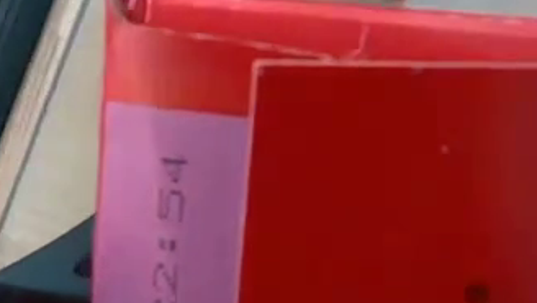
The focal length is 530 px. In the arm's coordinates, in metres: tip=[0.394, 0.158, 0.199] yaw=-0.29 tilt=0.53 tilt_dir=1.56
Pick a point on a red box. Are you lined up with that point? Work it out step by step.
Red box: at (372, 158)
Where the gripper would land: (306, 179)
Error right in the picture: about 0.010 m
Error up in the picture: about 0.002 m
Picture right, in the arm's axes = (cos(yaw), sin(yaw)) = (cos(-0.29), sin(-0.29)) = (0.958, -0.286)
Picture up, in the arm's axes = (-sin(yaw), cos(yaw)) = (0.286, 0.958)
Move = error right * picture right + error up * picture up = 0.010 * (0.958, -0.286) + 0.002 * (0.286, 0.958) = (0.010, -0.001) m
Goal = tip + move = (0.394, 0.158) + (0.010, -0.001) = (0.404, 0.157) m
Length of the move = sqrt(0.010^2 + (-0.001)^2) = 0.010 m
Lined up (within 0.02 m)? 0.010 < 0.02, so yes
